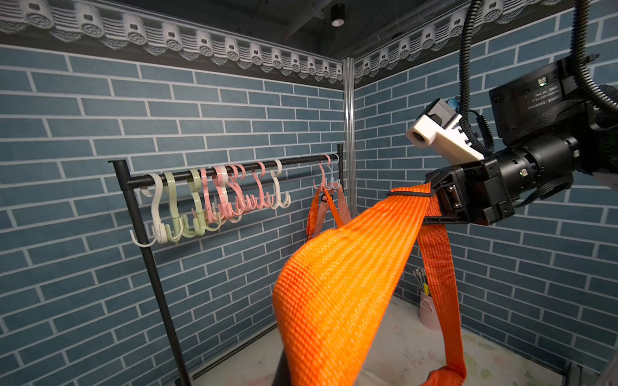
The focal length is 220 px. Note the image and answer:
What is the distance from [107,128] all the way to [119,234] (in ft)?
0.771

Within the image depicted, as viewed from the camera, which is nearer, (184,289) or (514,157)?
(514,157)

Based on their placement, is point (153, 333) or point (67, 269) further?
point (153, 333)

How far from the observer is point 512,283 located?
673 mm

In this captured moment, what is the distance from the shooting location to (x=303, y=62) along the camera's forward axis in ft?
2.679

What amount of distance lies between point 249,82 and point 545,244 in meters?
0.973

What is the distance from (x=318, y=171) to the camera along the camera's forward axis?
0.956m

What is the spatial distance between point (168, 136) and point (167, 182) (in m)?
0.215

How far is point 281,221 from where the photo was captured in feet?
2.811

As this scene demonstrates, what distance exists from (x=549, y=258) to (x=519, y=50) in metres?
0.527

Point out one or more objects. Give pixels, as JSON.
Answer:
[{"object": "strap", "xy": [351, 267]}]

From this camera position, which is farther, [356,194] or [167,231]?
[356,194]

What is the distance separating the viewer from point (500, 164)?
0.238m

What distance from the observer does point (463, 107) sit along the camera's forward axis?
25.0 cm

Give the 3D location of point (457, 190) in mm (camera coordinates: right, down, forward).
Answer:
(180, -17, 251)

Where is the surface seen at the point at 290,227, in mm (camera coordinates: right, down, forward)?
(-49, 84, 892)

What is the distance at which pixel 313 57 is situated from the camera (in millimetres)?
844

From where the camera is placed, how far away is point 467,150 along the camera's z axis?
10.12 inches
